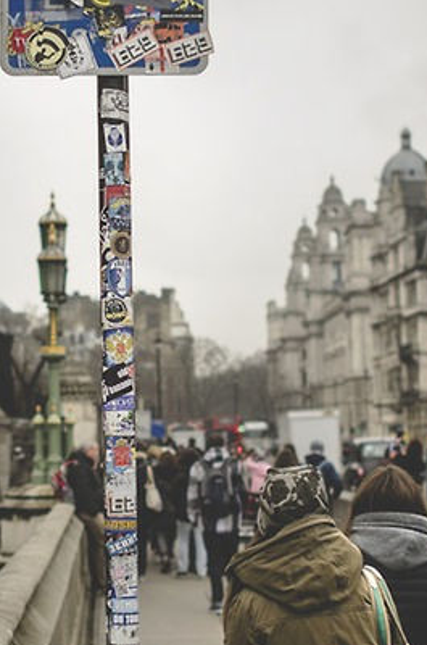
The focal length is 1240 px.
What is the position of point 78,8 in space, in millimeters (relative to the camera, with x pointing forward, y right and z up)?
(3990, -435, 1006)

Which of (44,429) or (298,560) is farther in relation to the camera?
(44,429)

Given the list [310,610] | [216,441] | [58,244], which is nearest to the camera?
[310,610]

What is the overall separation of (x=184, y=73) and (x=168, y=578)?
14.1 metres

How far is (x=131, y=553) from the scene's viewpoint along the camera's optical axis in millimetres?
3832

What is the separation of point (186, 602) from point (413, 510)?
10.0 metres

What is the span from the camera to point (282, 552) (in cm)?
375

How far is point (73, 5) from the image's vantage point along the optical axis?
13.1 feet

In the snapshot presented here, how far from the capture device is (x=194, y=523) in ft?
55.5

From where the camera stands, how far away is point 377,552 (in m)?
4.78

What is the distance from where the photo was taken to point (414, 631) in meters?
4.77

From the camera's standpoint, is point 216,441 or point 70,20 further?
point 216,441

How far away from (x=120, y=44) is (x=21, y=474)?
29482mm

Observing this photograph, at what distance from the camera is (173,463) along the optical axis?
19297 millimetres

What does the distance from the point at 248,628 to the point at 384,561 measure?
118 centimetres

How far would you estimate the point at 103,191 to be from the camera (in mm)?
3981

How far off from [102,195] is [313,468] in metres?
1.10

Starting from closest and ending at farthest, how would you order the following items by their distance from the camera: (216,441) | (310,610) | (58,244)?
1. (310,610)
2. (216,441)
3. (58,244)

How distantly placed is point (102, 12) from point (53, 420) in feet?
49.7

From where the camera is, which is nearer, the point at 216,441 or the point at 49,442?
the point at 216,441

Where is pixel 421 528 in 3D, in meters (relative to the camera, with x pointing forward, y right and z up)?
(4.88, 0.81, -0.81)

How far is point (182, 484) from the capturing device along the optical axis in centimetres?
1835

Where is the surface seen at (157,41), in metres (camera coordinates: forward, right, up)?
(4.03, -0.18, 0.91)
